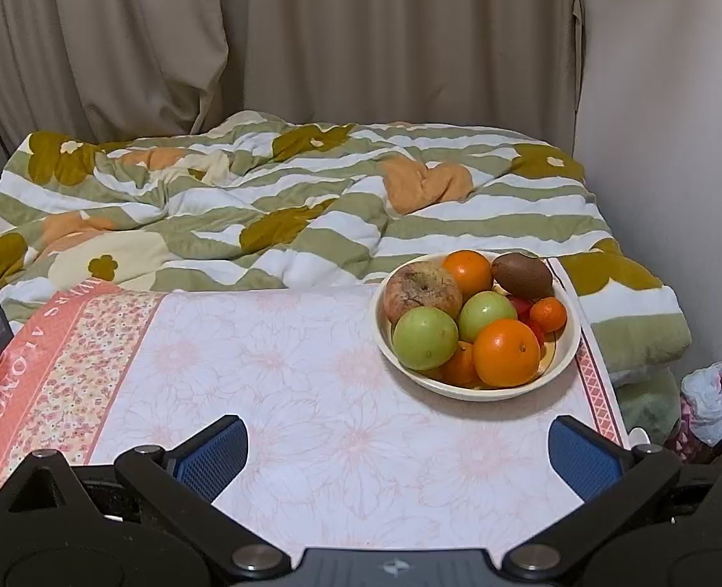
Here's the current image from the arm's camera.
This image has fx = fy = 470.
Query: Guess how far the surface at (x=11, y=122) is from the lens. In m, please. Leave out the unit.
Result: 1.342
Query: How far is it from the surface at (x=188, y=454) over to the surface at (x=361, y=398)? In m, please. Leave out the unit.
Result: 0.316
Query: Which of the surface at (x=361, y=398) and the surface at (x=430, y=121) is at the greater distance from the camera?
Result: surface at (x=430, y=121)
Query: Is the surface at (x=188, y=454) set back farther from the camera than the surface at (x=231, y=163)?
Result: no
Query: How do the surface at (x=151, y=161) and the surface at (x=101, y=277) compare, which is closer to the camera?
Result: surface at (x=101, y=277)
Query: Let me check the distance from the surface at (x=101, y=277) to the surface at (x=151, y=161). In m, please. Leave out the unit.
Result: 0.451
